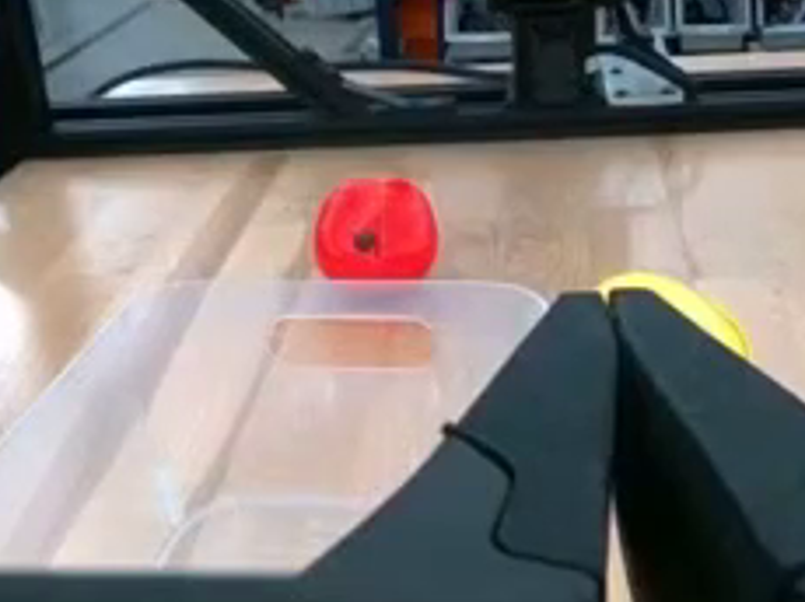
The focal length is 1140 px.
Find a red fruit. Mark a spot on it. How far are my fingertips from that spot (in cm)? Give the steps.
Where the fingertips would meet: pixel (601, 335), depth: about 10.9 cm
Red fruit: pixel (372, 222), depth: about 52.7 cm
Ahead = object depth - fingertip depth = 52.7 - 10.9 = 41.8 cm
Right of the fingertips: about -6.6 cm
Down from the fingertips: about 1.9 cm
Total distance = sqrt(ahead^2 + right^2 + down^2) = sqrt(41.8^2 + (-6.6)^2 + 1.9^2) = 42.4 cm
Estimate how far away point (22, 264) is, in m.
0.60
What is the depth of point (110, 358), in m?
0.50
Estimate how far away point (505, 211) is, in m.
0.63
